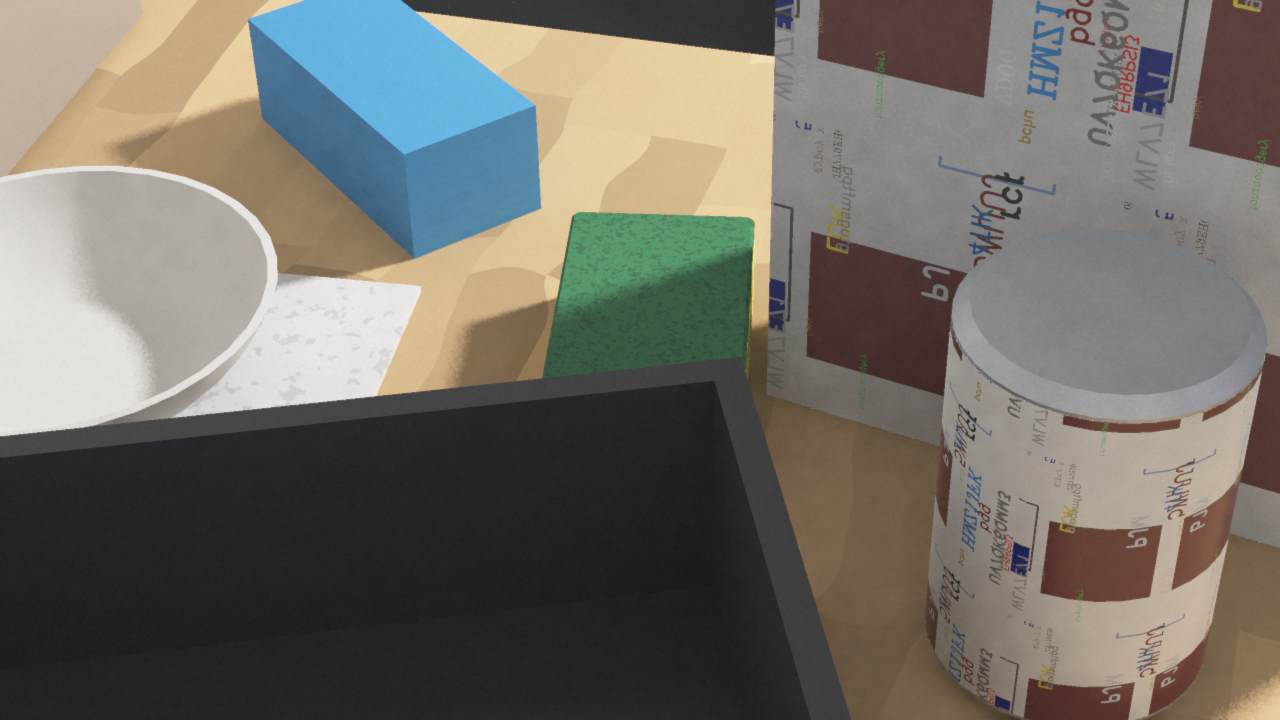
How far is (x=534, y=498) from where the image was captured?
0.571m

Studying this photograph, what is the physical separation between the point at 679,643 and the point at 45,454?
6.74 inches

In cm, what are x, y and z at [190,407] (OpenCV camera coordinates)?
(-13.7, 1.4, 66.6)

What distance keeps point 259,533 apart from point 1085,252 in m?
0.221

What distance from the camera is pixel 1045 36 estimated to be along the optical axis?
0.553 meters

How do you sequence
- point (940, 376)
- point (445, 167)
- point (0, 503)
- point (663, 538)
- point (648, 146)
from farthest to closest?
point (648, 146), point (445, 167), point (940, 376), point (663, 538), point (0, 503)

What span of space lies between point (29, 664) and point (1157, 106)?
327 millimetres

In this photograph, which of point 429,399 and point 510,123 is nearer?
point 429,399

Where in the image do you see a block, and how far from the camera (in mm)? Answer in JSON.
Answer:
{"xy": [398, 118], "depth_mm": 721}

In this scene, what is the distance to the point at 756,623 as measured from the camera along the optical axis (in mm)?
527

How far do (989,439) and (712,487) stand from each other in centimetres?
9.0

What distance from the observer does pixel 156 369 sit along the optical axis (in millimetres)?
674

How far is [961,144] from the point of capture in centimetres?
58.3

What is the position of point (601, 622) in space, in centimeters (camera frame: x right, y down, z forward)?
(-1.0, 7.1, 58.9)

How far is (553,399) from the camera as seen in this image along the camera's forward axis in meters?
0.551

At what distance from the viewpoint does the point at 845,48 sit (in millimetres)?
583

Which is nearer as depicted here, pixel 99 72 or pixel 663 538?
pixel 663 538

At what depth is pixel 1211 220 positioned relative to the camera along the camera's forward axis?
561 millimetres
